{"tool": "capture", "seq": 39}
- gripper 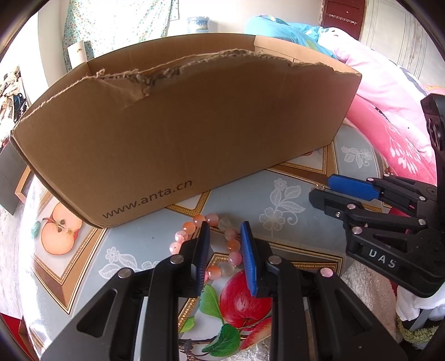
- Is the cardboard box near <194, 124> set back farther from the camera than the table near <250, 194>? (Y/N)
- N.
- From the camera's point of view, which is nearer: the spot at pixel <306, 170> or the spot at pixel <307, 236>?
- The spot at pixel <307, 236>.
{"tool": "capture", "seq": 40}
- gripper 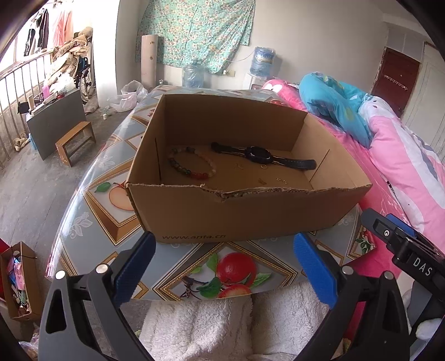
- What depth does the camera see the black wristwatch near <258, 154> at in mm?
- 331 mm.
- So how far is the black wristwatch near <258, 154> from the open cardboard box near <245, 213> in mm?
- 197 mm.
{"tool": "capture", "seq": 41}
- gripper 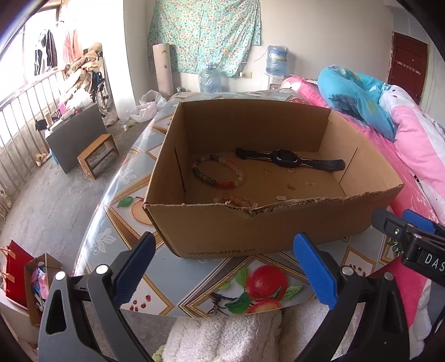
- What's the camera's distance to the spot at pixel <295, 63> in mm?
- 1578 mm.
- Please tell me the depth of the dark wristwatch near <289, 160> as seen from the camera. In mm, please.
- 300 mm.
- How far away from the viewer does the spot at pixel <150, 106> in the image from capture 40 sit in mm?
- 455 mm.
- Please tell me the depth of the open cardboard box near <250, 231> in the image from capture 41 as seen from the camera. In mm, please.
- 145 mm.
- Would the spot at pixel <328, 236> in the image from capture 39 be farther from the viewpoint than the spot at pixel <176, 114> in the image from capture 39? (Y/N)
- Y.
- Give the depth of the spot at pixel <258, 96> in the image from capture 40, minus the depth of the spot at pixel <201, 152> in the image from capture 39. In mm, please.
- 532 mm.
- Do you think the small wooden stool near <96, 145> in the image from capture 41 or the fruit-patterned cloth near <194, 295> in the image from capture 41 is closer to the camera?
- The fruit-patterned cloth.
